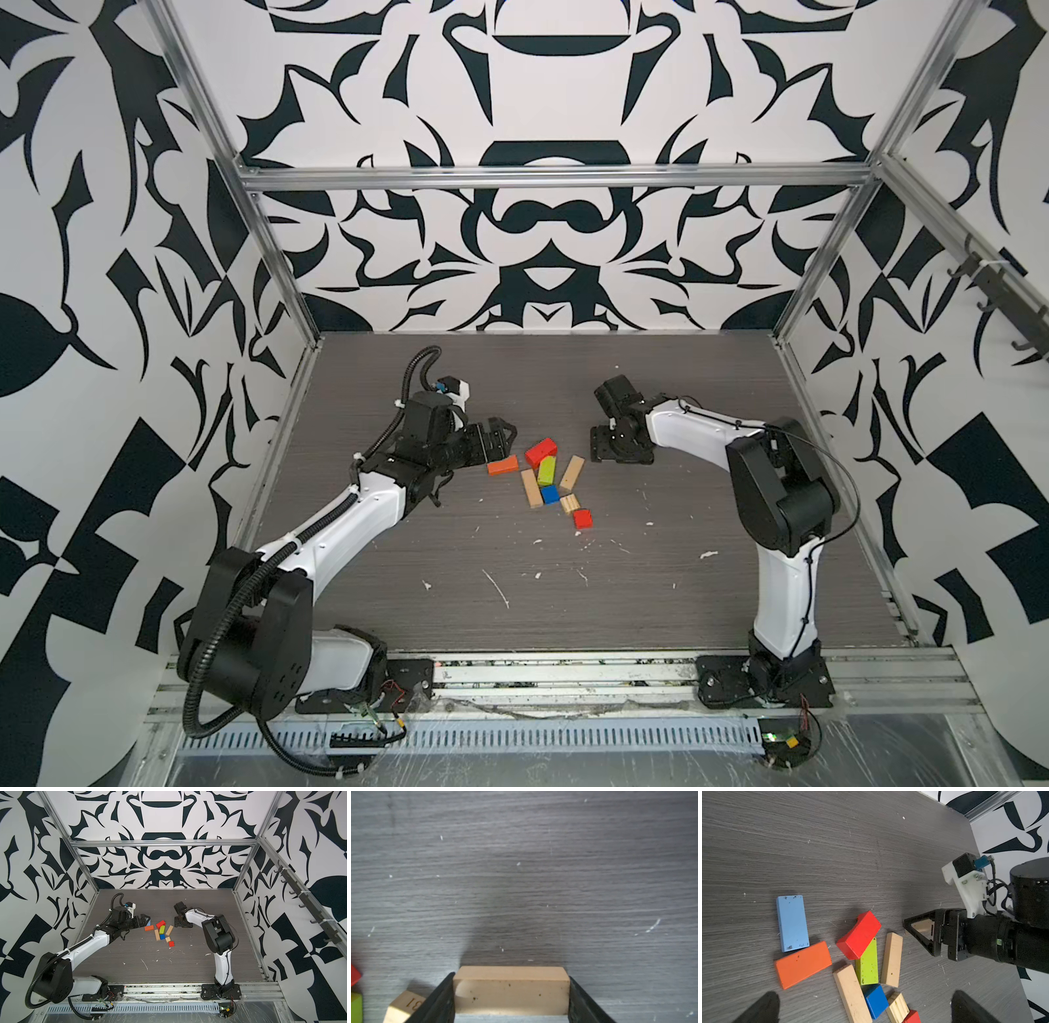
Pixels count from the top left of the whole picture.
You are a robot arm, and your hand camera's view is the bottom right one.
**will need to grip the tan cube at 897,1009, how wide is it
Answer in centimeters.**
approximately 3.2 cm

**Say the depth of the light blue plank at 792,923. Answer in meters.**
approximately 0.211 m

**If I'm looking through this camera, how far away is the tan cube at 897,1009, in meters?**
approximately 0.262 m

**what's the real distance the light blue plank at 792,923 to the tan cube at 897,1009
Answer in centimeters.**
approximately 18.9 cm

